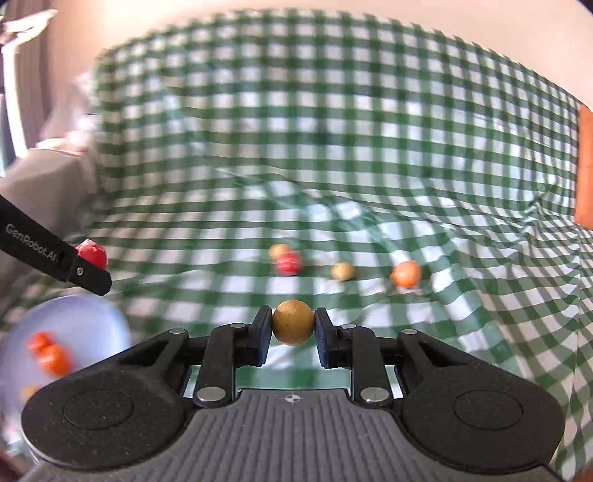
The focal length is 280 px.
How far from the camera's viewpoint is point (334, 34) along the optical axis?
470 millimetres

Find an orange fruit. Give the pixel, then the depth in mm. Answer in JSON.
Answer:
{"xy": [406, 273], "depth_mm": 355}

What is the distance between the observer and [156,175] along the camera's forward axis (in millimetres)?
551

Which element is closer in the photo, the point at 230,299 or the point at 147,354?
the point at 147,354

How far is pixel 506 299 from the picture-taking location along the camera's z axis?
1.040 feet

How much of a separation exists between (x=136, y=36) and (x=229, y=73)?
315 mm

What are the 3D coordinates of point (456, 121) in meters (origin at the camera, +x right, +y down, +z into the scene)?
(0.379, -0.298, 0.518)

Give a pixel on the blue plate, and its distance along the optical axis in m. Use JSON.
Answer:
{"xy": [89, 319], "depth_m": 0.266}

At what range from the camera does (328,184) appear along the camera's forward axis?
0.550 meters

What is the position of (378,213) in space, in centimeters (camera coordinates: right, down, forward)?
(14.4, -6.0, 45.9)

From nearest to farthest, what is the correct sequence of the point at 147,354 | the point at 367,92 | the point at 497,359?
the point at 147,354, the point at 497,359, the point at 367,92

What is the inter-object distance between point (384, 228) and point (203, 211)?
0.333m

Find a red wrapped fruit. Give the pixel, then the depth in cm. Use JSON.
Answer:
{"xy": [288, 263], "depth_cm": 36.9}

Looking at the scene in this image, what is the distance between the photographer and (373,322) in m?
0.312

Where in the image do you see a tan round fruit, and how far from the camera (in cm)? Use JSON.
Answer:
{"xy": [293, 322], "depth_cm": 12.3}

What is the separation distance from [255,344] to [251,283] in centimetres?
27.2

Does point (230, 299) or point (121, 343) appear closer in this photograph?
point (121, 343)

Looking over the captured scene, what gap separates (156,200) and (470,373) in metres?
0.594

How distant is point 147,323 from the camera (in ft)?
0.957

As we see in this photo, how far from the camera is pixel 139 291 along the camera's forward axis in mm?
333

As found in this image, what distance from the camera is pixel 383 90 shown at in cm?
51.4
